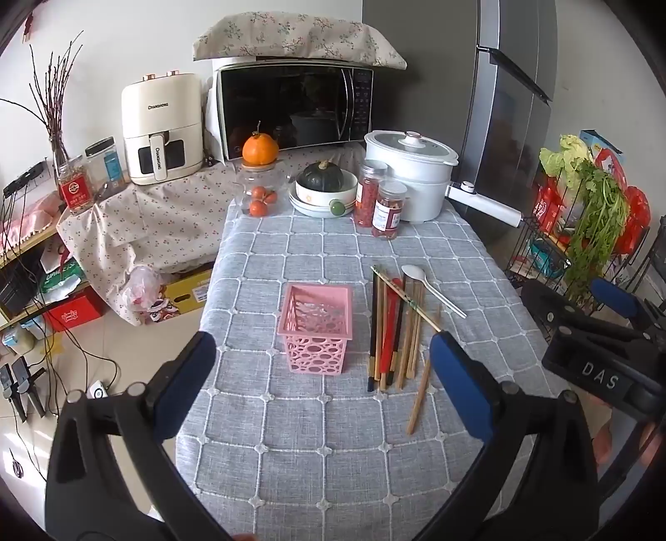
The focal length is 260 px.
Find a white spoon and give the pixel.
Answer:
(433,289)

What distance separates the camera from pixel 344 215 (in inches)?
23.85

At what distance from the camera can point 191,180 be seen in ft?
1.966

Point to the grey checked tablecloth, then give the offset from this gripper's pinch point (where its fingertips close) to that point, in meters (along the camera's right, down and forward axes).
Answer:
(333, 437), offset (0.014, 0.168, 0.115)

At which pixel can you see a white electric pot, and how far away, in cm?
(410, 179), 50.6 cm

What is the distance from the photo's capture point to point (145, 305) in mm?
560

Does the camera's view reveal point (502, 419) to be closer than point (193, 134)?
Yes

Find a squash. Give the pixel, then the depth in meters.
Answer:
[325, 187], 0.560 meters

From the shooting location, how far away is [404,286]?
17.20 inches

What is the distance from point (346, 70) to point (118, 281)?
910 mm

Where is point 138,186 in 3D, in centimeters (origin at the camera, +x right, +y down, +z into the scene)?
(-49.6, -20.5, 54.1)

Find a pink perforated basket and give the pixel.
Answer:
(317,328)

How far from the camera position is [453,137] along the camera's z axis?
64.5 centimetres

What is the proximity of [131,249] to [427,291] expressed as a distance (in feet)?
2.415

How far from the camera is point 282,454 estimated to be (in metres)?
0.226

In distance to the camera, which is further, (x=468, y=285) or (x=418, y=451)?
(x=468, y=285)

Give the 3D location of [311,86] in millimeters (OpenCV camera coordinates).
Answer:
(-26, -460, 559)

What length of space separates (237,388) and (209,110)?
0.642 m

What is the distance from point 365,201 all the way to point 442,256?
0.670ft

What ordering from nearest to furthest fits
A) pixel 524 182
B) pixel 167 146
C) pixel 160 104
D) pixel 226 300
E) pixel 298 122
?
pixel 226 300 < pixel 160 104 < pixel 167 146 < pixel 298 122 < pixel 524 182

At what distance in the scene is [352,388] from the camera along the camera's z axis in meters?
0.299

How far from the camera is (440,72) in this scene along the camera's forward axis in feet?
1.857
